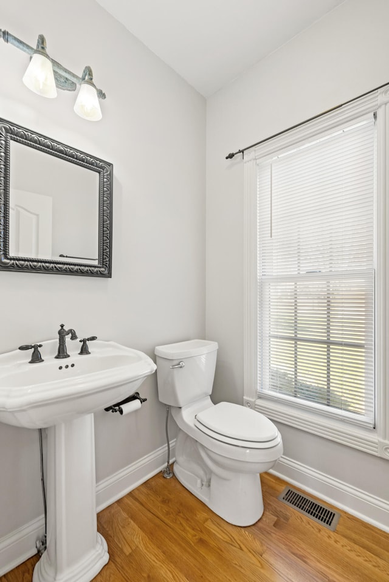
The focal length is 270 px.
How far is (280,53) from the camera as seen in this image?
167 cm

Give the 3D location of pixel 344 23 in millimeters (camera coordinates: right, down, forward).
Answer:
(795, -1417, 1417)

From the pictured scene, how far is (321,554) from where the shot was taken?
1.16 meters

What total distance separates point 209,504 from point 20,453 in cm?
96

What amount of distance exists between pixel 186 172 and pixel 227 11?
0.86 m

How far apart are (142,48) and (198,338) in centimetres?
193

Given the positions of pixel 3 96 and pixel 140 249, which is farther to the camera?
pixel 140 249

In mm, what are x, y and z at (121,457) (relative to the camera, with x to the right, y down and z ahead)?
(-413, 950, 1521)

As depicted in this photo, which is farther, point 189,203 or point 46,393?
point 189,203

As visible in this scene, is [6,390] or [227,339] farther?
[227,339]

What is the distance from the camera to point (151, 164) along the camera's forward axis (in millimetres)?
1690

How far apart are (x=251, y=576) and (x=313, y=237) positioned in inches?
63.3

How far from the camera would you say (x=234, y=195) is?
191cm

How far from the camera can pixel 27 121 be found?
1.17 metres

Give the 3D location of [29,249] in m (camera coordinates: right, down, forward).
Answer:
(-0.72, -0.18, 1.16)

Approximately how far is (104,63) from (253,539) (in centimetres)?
251

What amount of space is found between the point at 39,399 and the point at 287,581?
1202mm

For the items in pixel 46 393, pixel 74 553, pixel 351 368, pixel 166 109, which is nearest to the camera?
pixel 46 393

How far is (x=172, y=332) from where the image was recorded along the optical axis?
182cm

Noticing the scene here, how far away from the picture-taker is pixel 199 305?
6.66 ft

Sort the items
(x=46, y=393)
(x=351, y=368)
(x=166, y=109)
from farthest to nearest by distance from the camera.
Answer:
1. (x=166, y=109)
2. (x=351, y=368)
3. (x=46, y=393)

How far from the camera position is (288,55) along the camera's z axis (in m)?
1.63

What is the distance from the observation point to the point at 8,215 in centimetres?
110
